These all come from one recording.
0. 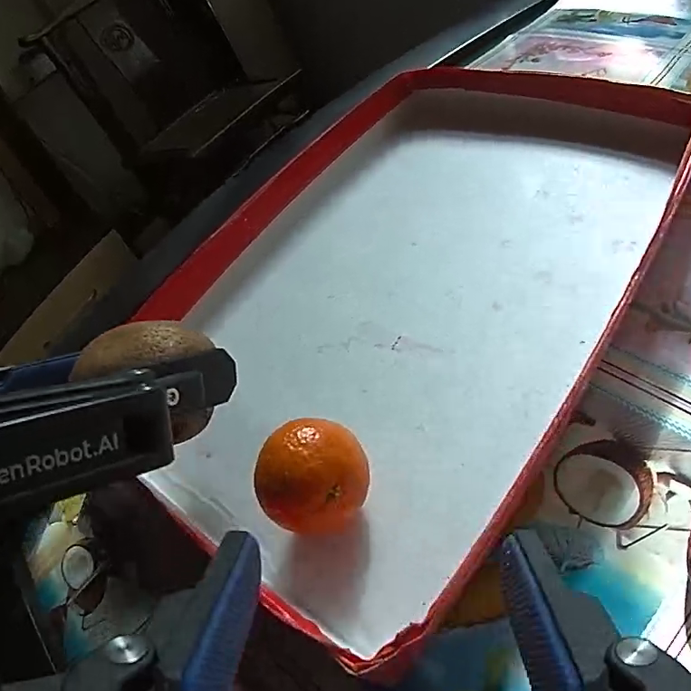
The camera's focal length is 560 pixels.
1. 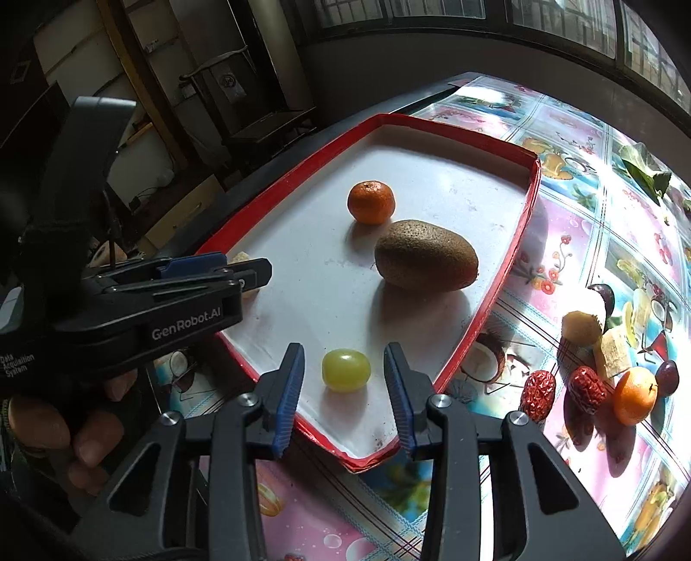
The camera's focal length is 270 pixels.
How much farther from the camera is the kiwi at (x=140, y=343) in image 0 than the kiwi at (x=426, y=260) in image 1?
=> 2.9 cm
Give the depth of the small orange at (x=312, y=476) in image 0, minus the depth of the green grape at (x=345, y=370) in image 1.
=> 3.0 cm
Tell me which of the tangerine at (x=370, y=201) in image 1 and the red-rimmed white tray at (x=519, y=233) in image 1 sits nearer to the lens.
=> the red-rimmed white tray
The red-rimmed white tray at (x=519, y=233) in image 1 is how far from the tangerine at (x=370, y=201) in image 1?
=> roughly 10.6 cm
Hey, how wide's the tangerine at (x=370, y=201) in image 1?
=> roughly 3.6 cm
